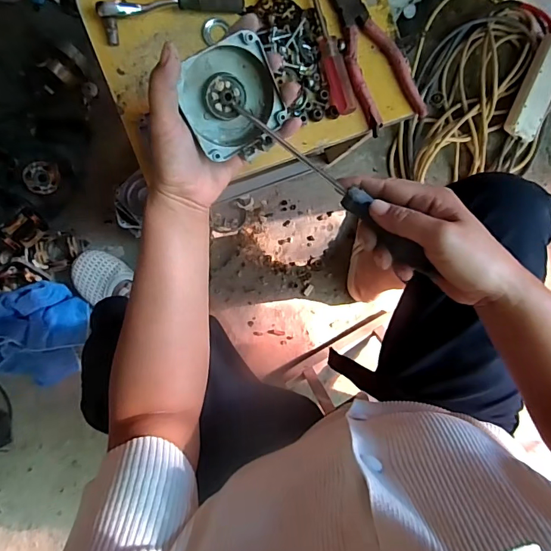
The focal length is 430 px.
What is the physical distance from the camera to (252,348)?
36.55 inches

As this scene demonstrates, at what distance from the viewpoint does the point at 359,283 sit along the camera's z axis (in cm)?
87.4

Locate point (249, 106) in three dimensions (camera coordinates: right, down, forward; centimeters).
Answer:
(-2.2, -14.9, 37.9)

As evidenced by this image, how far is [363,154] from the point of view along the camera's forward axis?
3.083 ft

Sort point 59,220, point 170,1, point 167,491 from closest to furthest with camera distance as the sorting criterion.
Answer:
1. point 167,491
2. point 170,1
3. point 59,220

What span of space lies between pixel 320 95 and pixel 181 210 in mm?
227

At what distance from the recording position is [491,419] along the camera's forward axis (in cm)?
54.6

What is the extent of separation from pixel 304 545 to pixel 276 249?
2.328 feet

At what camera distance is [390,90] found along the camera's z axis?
499 millimetres

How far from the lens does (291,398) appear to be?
1.857 ft

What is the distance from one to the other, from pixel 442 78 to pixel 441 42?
0.081 meters

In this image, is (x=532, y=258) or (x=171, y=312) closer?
(x=171, y=312)

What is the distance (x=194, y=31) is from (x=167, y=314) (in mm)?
318

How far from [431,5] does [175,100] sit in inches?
33.97

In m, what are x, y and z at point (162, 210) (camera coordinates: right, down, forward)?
(-0.097, -0.056, 0.374)

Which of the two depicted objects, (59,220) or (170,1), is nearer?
(170,1)

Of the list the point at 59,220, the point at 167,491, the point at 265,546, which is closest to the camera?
the point at 265,546

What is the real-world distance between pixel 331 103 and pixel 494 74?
2.091 feet

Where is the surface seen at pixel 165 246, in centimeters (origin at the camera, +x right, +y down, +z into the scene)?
(-9.6, -2.6, 38.2)

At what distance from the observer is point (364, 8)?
1.571ft

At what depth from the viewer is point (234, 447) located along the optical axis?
0.520 m

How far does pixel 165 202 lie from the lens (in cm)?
37.2

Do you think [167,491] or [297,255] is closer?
[167,491]
